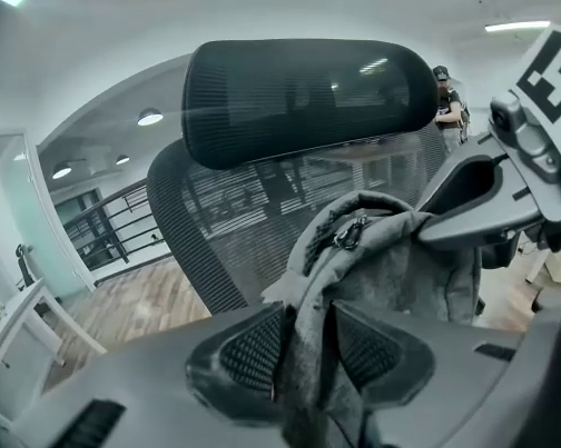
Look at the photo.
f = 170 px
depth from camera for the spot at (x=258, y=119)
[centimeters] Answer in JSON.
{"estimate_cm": 16}
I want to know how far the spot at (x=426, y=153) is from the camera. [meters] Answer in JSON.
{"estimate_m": 0.23}
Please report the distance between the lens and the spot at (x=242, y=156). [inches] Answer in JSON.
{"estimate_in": 7}
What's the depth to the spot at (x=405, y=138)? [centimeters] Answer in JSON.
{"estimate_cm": 23}
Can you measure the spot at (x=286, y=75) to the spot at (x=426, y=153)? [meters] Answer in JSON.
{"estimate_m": 0.29}
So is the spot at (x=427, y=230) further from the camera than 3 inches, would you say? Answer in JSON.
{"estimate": true}
